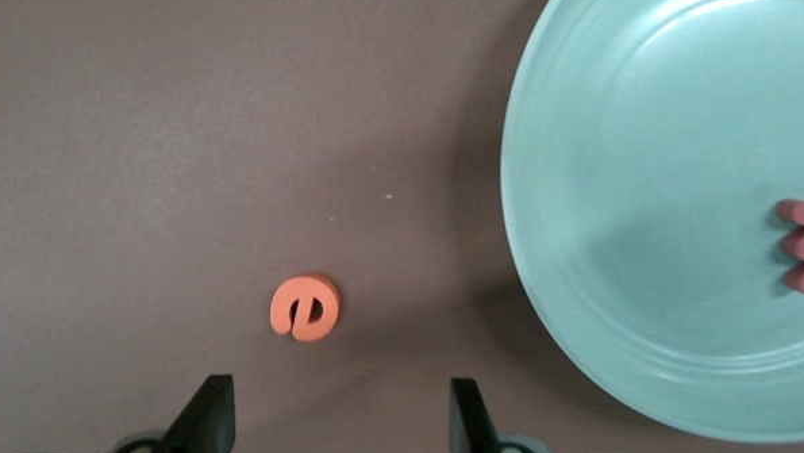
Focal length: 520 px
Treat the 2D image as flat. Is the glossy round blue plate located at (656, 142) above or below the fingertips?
above

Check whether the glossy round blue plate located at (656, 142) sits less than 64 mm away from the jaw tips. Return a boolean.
false

